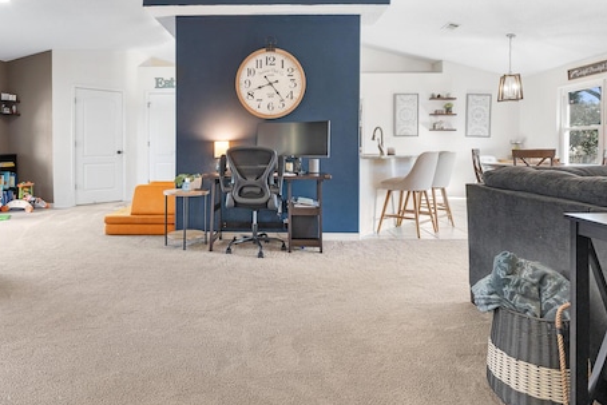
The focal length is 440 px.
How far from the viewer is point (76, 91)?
267 inches

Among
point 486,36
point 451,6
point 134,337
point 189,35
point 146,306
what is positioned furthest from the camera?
point 486,36

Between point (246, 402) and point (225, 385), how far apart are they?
14cm

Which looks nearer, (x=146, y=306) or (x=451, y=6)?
(x=146, y=306)

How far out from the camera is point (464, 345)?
2123 millimetres

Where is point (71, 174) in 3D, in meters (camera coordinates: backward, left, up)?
(-6.83, 3.76, 0.45)

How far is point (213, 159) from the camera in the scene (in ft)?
15.0

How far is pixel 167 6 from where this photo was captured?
409 cm

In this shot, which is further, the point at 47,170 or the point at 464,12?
the point at 47,170

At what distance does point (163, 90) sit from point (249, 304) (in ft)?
19.9

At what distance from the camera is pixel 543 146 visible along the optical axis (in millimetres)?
7603

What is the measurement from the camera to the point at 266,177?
370 cm

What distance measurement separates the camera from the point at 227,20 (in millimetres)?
4423

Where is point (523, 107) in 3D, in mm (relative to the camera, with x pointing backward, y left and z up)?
(-8189, -3946, 1736)

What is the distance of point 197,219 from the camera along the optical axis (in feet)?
15.2

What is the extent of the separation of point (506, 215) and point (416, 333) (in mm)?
735

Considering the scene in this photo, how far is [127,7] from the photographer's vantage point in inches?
209

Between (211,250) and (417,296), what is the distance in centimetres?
193

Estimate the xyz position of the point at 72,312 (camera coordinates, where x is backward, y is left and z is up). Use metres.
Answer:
(-2.40, 1.28, -0.61)

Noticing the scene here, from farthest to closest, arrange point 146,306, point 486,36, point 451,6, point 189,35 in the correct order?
point 486,36 → point 451,6 → point 189,35 → point 146,306

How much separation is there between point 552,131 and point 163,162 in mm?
6587

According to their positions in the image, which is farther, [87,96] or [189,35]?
[87,96]

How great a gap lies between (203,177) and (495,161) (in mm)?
5287
